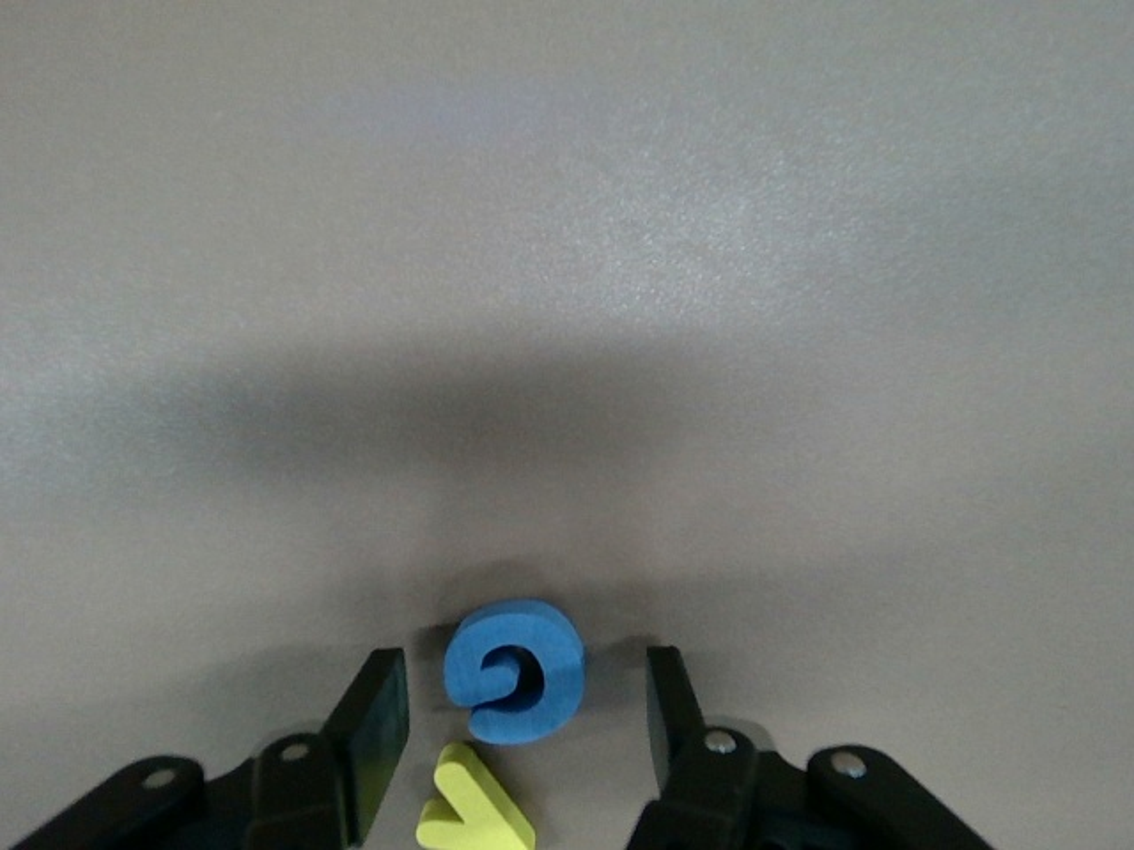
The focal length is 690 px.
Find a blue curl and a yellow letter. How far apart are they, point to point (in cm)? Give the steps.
Blue curl: pixel (514, 670), depth ≈ 15.5 cm
Yellow letter: pixel (475, 819), depth ≈ 16.1 cm
Gap across the image ≈ 3.9 cm
Depth gap = 16.1 - 15.5 = 0.6 cm
Straight-line distance = sqrt(gap across the image^2 + depth gap^2) = sqrt(3.9^2 + 0.6^2) = 3.9 cm
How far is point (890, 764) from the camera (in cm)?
10.5
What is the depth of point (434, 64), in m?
0.146
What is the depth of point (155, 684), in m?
0.164
